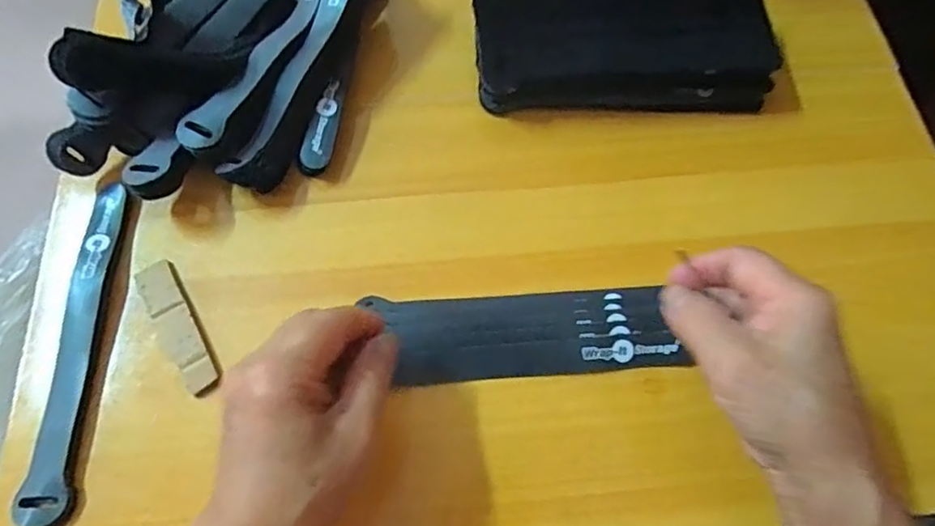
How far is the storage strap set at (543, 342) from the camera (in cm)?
33.9
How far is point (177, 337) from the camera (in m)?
0.340
